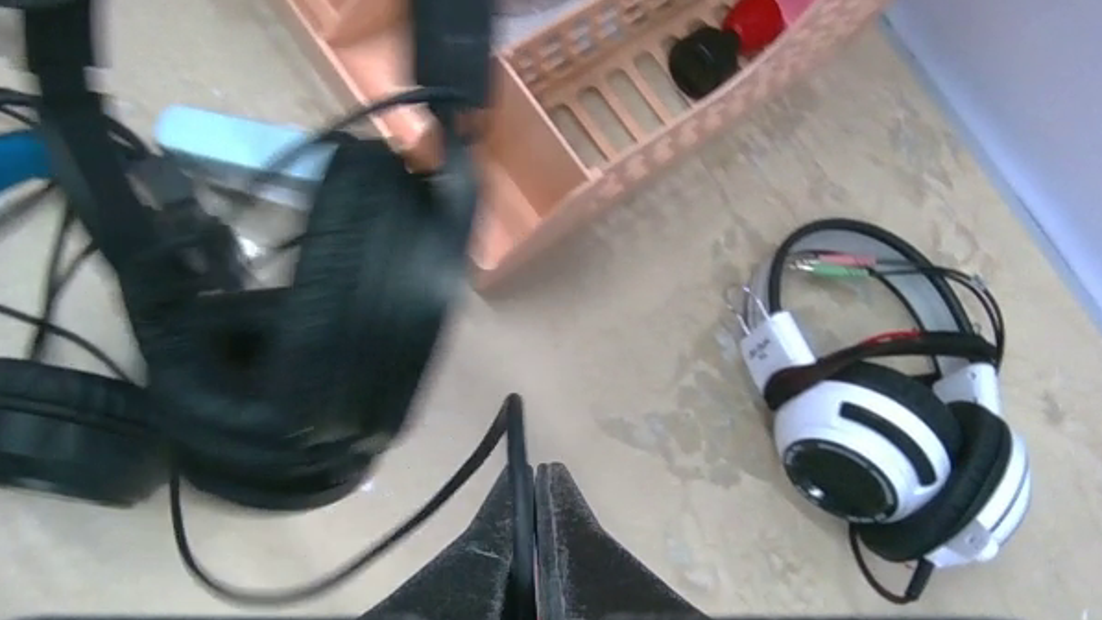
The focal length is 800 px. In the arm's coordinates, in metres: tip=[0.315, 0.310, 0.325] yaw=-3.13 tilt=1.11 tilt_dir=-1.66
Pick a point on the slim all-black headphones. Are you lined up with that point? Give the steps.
Slim all-black headphones: pixel (237, 436)
Going straight down, the gripper lands at: (433, 530)
Offset right in the image ≈ -0.065 m
Offset up in the image ≈ 0.014 m
Image right, in the arm's axes = (cos(yaw), sin(yaw)) = (cos(-3.13), sin(-3.13)) = (-1.000, -0.012)
Image up, in the arm's axes = (-sin(yaw), cos(yaw)) = (0.012, -1.000)
Move = offset right × image right + offset up × image up = -0.065 × (-1.000, -0.012) + 0.014 × (0.012, -1.000) = (0.065, -0.013) m
Target = tip + move = (0.315, 0.310) + (0.065, -0.013) = (0.380, 0.297) m
Length of the move = √(0.065² + (-0.013)²) = 0.066 m
Lined up (within 0.02 m)? 0.066 ≥ 0.02, so no
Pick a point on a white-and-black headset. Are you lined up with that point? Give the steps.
White-and-black headset: pixel (899, 449)
Going straight down, the gripper lands at: (433, 530)
Offset right in the image ≈ 0.233 m
Offset up in the image ≈ 0.039 m
Image right, in the arm's axes = (cos(yaw), sin(yaw)) = (cos(-3.13), sin(-3.13)) = (-1.000, -0.012)
Image up, in the arm's axes = (-sin(yaw), cos(yaw)) = (0.012, -1.000)
Move = offset right × image right + offset up × image up = 0.233 × (-1.000, -0.012) + 0.039 × (0.012, -1.000) = (-0.233, -0.042) m
Target = tip + move = (0.315, 0.310) + (-0.233, -0.042) = (0.082, 0.268) m
Length of the move = √((-0.233)² + (-0.042)²) = 0.237 m
Lined up (within 0.02 m)? 0.237 ≥ 0.02, so no
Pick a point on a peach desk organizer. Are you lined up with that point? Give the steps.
Peach desk organizer: pixel (595, 122)
Going straight down, the gripper lands at: (433, 530)
Offset right in the image ≈ 0.094 m
Offset up in the image ≈ 0.257 m
Image right, in the arm's axes = (cos(yaw), sin(yaw)) = (cos(-3.13), sin(-3.13)) = (-1.000, -0.012)
Image up, in the arm's axes = (-sin(yaw), cos(yaw)) = (0.012, -1.000)
Move = offset right × image right + offset up × image up = 0.094 × (-1.000, -0.012) + 0.257 × (0.012, -1.000) = (-0.091, -0.258) m
Target = tip + move = (0.315, 0.310) + (-0.091, -0.258) = (0.224, 0.052) m
Length of the move = √((-0.091)² + (-0.258)²) = 0.274 m
Lined up (within 0.02 m)? 0.274 ≥ 0.02, so no
